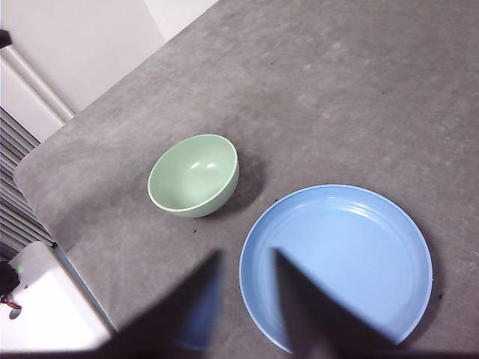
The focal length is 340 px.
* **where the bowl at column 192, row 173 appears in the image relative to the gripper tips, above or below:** Above
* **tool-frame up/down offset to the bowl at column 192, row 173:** Down: 11.2 cm
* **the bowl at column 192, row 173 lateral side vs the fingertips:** Left
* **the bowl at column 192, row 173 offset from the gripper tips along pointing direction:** 39.1 cm
